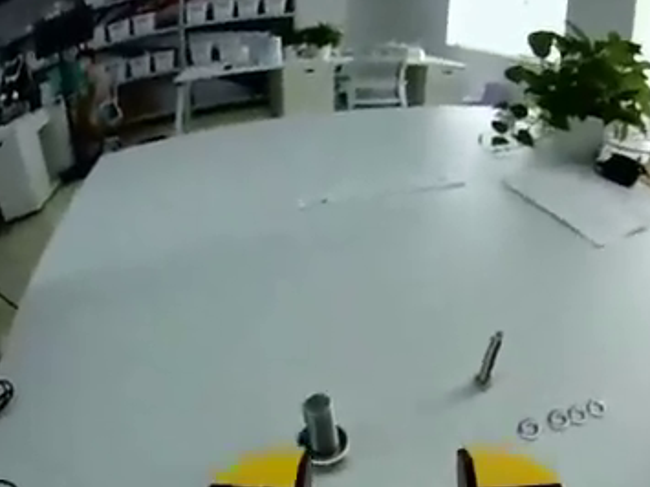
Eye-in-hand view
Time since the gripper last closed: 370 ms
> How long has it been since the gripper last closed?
It has been 370 ms since the gripper last closed.
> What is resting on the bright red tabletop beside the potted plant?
The tabletop is white, not red, and a flat white sheet or board rests on it by the plant.
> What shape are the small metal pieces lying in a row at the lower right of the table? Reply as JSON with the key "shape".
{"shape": "ring"}
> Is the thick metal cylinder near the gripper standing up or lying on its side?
Standing upright
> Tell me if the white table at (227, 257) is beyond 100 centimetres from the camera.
nope
